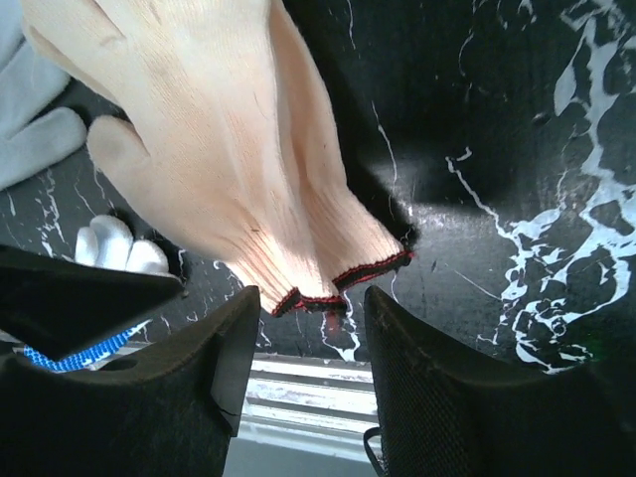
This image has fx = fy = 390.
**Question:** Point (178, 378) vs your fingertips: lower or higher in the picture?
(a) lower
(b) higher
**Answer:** a

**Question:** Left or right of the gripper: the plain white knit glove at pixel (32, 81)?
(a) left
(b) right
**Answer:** a

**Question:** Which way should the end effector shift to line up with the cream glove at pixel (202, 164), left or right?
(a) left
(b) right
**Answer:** a

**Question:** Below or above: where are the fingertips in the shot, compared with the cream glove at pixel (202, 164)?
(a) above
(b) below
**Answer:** b

